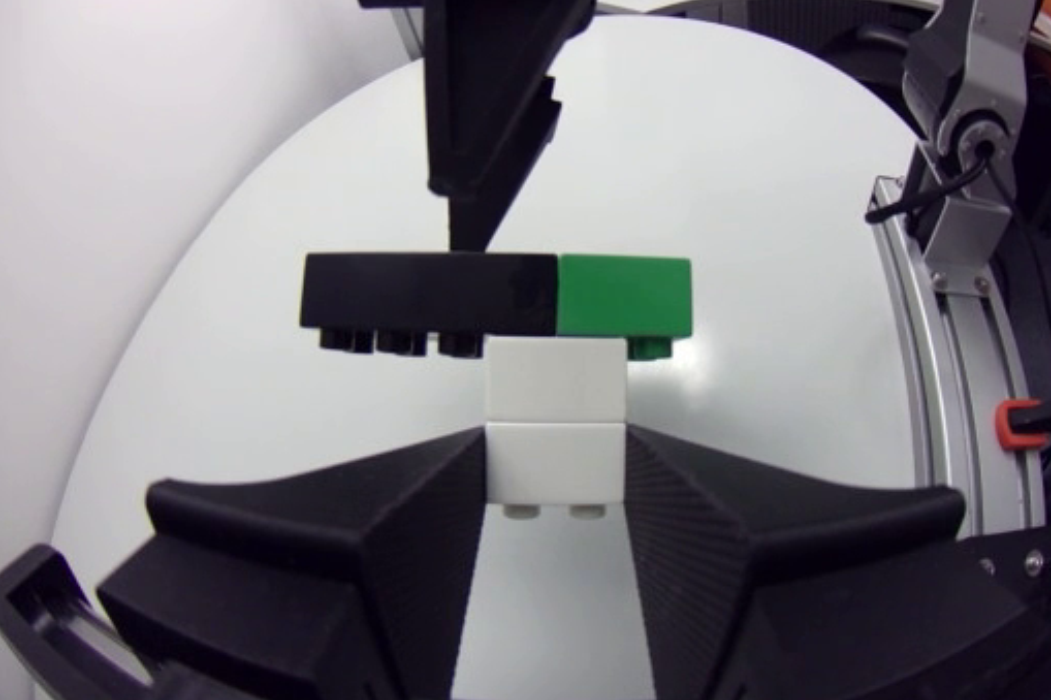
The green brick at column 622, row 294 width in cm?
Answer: 1.9 centimeters
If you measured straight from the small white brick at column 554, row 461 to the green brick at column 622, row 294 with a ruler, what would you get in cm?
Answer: 4.2 centimeters
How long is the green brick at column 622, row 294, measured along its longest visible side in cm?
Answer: 3.2 centimeters
